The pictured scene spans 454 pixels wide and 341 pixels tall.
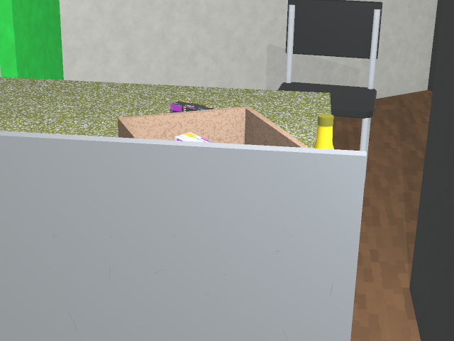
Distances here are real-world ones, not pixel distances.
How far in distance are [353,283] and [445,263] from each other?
3.591 feet

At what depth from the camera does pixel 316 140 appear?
1466 mm

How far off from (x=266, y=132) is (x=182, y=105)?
229 mm

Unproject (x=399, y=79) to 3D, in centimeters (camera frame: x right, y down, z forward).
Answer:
(116.3, -60.9, 518.6)

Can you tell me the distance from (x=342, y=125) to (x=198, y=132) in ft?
9.708

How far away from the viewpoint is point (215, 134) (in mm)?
1706

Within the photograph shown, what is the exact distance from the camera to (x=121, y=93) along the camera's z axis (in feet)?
8.049

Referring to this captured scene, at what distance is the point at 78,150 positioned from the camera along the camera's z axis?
1068 millimetres

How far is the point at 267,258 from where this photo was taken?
1.094 metres

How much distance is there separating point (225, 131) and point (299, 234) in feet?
2.193

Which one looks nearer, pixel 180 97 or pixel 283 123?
pixel 283 123

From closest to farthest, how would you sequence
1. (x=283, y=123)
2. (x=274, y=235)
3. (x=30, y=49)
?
(x=274, y=235), (x=283, y=123), (x=30, y=49)

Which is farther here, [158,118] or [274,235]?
[158,118]

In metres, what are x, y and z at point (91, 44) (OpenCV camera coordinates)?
(-0.688, -0.638, 3.900)

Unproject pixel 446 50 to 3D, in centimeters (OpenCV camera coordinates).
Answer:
(64.7, -35.2, 227.1)

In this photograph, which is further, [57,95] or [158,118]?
[57,95]

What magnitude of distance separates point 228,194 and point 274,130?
0.533 meters

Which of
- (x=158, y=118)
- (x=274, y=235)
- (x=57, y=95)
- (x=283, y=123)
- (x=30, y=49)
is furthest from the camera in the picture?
(x=30, y=49)

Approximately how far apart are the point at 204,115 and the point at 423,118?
3.294 metres

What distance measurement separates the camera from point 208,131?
169.7cm

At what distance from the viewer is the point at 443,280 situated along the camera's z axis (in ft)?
6.945

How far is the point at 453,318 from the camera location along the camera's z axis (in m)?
1.946

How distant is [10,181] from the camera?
1.097 m
